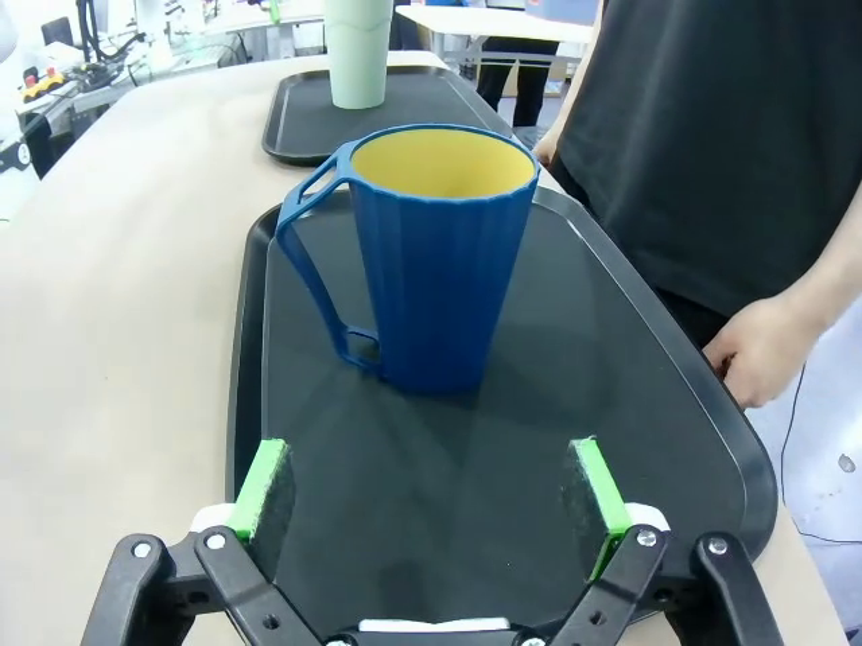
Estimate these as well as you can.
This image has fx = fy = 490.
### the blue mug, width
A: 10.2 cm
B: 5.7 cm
A: 10.2 cm

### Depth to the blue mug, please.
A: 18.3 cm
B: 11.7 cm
A: 18.3 cm

